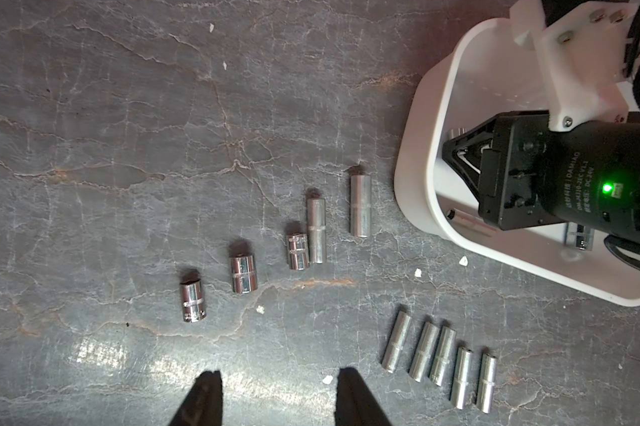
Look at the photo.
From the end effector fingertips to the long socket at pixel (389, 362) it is 22.3 centimetres.
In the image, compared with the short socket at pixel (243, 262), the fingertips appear lower.
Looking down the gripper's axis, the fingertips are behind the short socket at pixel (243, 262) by 13.8 centimetres.
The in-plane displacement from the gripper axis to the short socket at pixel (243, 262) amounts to 2.5 centimetres to the left and 6.6 centimetres down.
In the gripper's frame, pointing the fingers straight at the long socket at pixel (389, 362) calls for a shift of 9.3 centimetres to the right and 15.6 centimetres down.
